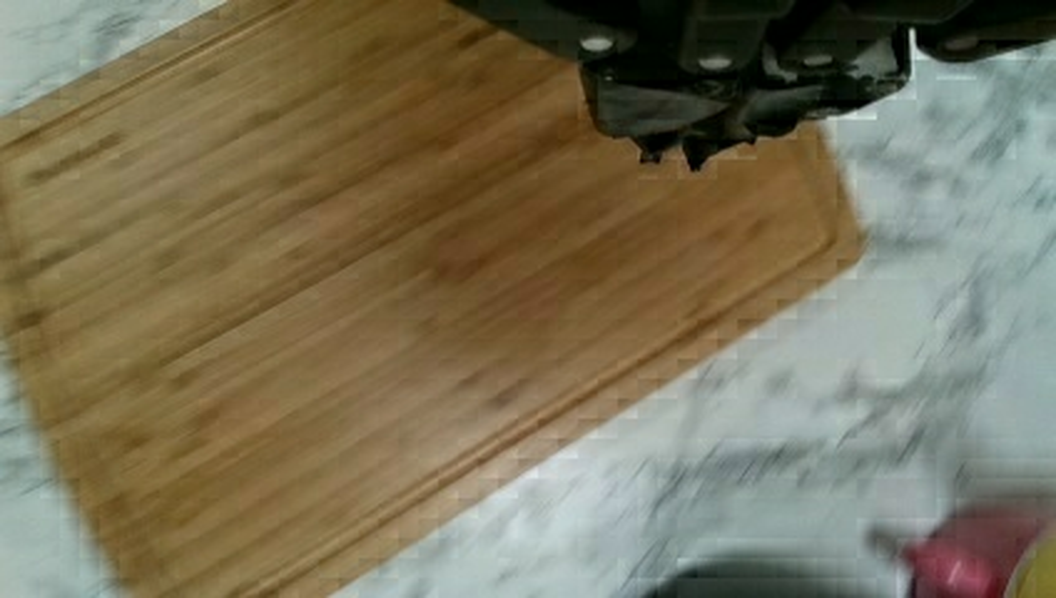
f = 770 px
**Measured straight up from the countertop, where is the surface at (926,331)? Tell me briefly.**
Its height is 0mm.

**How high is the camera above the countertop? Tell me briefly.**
The camera is at 403mm.

